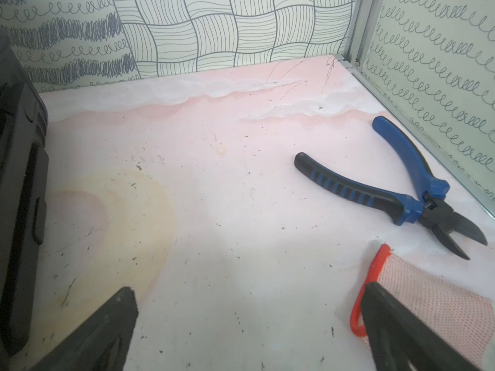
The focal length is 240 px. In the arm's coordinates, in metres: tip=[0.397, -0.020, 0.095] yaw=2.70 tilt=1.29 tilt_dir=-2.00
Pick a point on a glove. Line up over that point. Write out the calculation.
Glove: pixel (439, 307)
Where the gripper would land: (250, 349)
Offset right in the image ≈ 0.118 m
Offset up in the image ≈ 0.017 m
Image right, in the arm's axes = (cos(yaw), sin(yaw)) = (cos(2.70), sin(2.70)) = (-0.904, 0.427)
Image up, in the arm's axes = (-sin(yaw), cos(yaw)) = (-0.427, -0.904)
Move = offset right × image right + offset up × image up = 0.118 × (-0.904, 0.427) + 0.017 × (-0.427, -0.904) = (-0.114, 0.035) m
New position = tip + move = (0.397, -0.020) + (-0.114, 0.035) = (0.283, 0.015) m
Distance to move = √((-0.114)² + 0.035²) = 0.119 m
Lined up to begin with (within 0.02 m)? 0.119 ≥ 0.02, so no
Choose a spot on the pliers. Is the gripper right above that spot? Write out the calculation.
Pliers: pixel (410, 209)
Where the gripper would land: (250, 349)
Offset right in the image ≈ 0.129 m
Offset up in the image ≈ 0.082 m
Image right, in the arm's axes = (cos(yaw), sin(yaw)) = (cos(2.70), sin(2.70)) = (-0.904, 0.427)
Image up, in the arm's axes = (-sin(yaw), cos(yaw)) = (-0.427, -0.904)
Move = offset right × image right + offset up × image up = 0.129 × (-0.904, 0.427) + 0.082 × (-0.427, -0.904) = (-0.152, -0.019) m
New position = tip + move = (0.397, -0.020) + (-0.152, -0.019) = (0.245, -0.039) m
Distance to move = √((-0.152)² + (-0.019)²) = 0.153 m
Lined up (within 0.02 m)? 0.153 ≥ 0.02, so no
